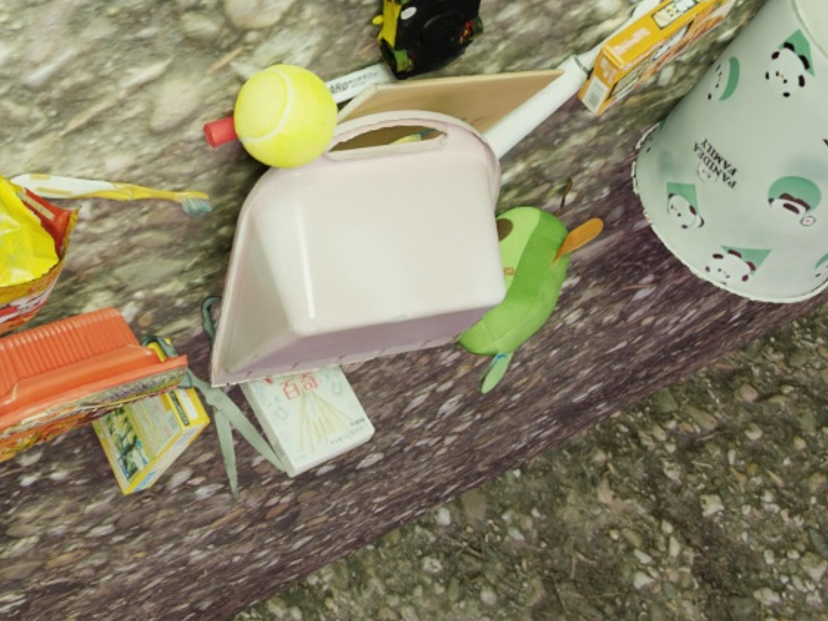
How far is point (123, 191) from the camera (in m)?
0.886
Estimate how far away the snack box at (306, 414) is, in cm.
122.3
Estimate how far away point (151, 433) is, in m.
1.210
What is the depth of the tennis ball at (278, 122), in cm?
85.8
